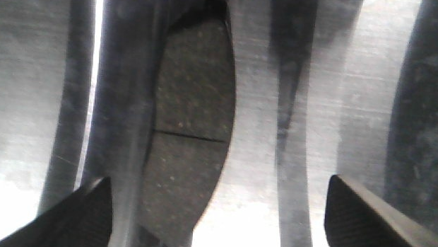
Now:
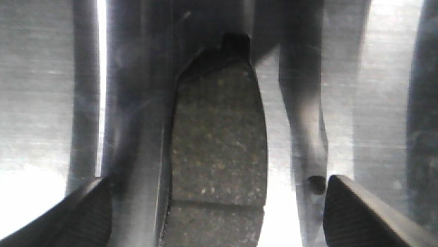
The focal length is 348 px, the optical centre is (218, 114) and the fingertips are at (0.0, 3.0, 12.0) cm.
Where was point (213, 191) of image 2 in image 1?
[188, 125]
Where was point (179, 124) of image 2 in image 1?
[165, 66]
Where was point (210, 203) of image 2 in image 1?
[185, 135]
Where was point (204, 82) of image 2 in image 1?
[187, 33]
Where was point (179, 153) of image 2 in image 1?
[162, 90]
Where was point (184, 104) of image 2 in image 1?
[170, 50]
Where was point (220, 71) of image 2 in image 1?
[200, 24]
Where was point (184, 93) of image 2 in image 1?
[171, 40]
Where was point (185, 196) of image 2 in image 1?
[165, 127]
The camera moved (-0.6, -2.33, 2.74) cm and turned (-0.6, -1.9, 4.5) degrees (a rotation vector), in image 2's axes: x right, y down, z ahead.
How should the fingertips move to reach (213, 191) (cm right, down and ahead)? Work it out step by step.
Same point in image 1: (188, 125)
Lens distortion: small
Without the rotation = (188, 125) rotated by (0.6, 1.9, -4.5) degrees = (200, 123)
Shift in y = 123 - 191 = -68 px
Pixels from centre = 123 - 114 = 9 px
Depth = (focal length · move down - pixels from centre · move ahead) / shift = (348 · (-2.33) - 9 · 2.74) / (-68) = (-810.84 - 24.66) / (-68) = -835.5 / (-68) = 12.3 cm
Right of the camera = (x - centre x) · depth / focal length = (213 - 218) · 12.3 / 348 = -0.2 cm
Down from the camera = (y - centre y) · depth / focal length = (191 - 114) · 12.3 / 348 = 2.7 cm
From the fingertips = (right, down, depth) - fingertips = (-0.2, 2.7, 12.3) - (0.0, 3.0, 12.0) = (-0.2, -0.3, 0.3) cm
Is that point where the fingertips would close? yes
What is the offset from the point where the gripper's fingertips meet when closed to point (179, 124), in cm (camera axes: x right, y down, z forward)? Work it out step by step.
Same point in image 1: (165, 66)
Lens distortion: small
Without the rotation = (165, 66) rotated by (0.6, 1.9, -4.5) degrees = (173, 66)
Shift in y = 66 - 124 = -58 px
Pixels from centre = 66 - 114 = -48 px
Depth = (focal length · move down - pixels from centre · move ahead) / shift = (348 · (-2.33) - (-48) · 2.74) / (-58) = (-810.84 - (-131.52)) / (-58) = -679.32 / (-58) = 11.7 cm
Right of the camera = (x - centre x) · depth / focal length = (179 - 218) · 11.7 / 348 = -1.3 cm
Down from the camera = (y - centre y) · depth / focal length = (124 - 114) · 11.7 / 348 = 0.3 cm
From the fingertips = (right, down, depth) - fingertips = (-1.3, 0.3, 11.7) - (0.0, 3.0, 12.0) = (-1.3, -2.7, -0.3) cm
Is that point where the fingertips would close? no
